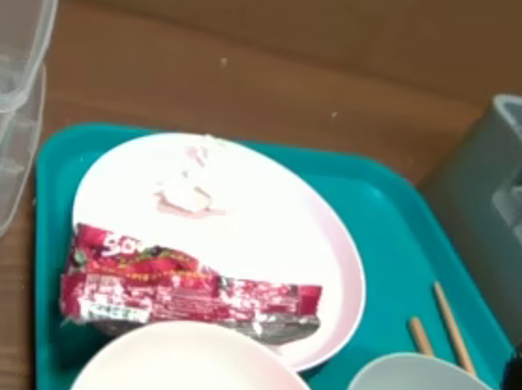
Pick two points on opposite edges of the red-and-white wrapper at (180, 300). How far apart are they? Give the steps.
Actual span ≈ 12.9 cm
Opposite edges: (66, 270), (309, 334)
Apparent span = √((309 − 66)² + (334 − 270)²) = 251 px
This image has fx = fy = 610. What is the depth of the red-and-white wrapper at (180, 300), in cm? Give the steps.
Depth = focal length × actual span / apparent span = 610 × 12.9 / 251 = 31.4 cm
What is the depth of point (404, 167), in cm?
55.3
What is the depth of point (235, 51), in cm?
60.5
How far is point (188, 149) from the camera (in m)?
0.427
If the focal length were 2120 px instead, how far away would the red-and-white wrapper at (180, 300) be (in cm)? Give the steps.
Depth = focal length × actual span / apparent span = 2120 × 12.9 / 251 = 109.0 cm
